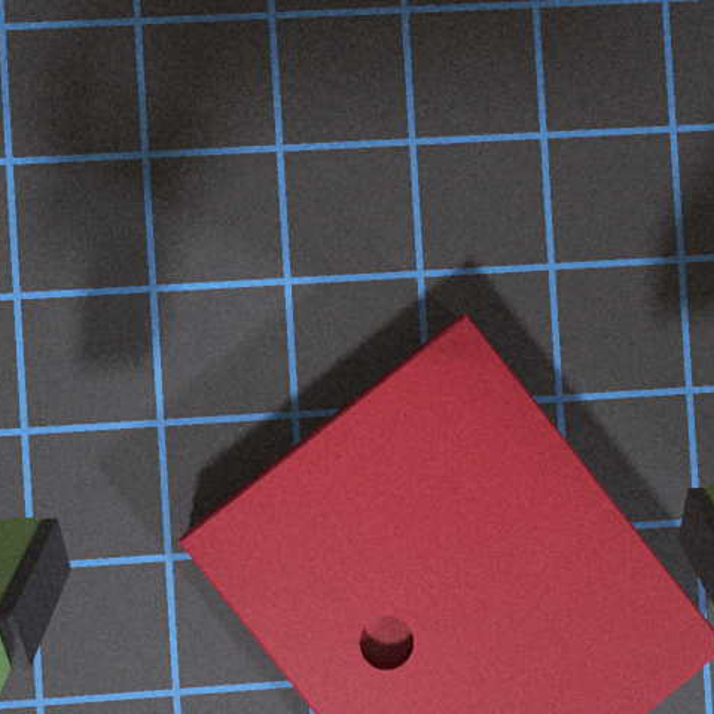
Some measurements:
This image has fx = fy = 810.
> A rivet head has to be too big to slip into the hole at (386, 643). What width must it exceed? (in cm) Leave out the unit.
0.9
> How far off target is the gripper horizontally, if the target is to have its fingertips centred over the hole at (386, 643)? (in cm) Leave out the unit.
2.3
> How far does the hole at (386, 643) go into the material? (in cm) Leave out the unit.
0.3
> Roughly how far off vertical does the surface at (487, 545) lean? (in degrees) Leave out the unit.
90
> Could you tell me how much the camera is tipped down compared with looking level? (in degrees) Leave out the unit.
88
